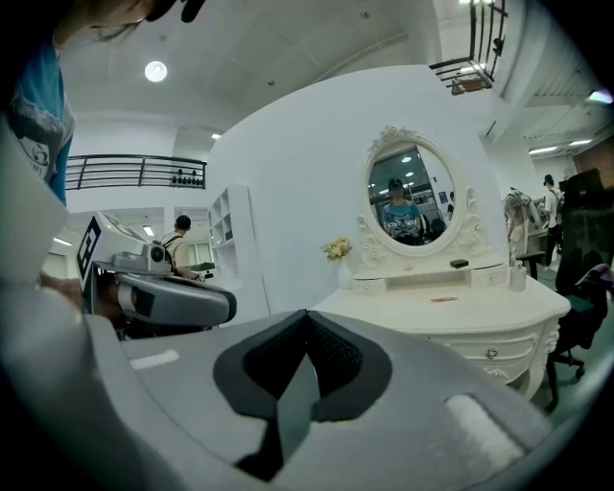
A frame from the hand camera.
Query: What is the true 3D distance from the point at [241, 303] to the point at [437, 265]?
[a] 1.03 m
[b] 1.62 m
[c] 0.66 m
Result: [b]
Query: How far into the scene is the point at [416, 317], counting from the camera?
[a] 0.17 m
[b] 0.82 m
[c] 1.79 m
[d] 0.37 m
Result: [d]
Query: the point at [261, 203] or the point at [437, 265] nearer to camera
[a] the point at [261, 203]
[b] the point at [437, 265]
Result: [b]
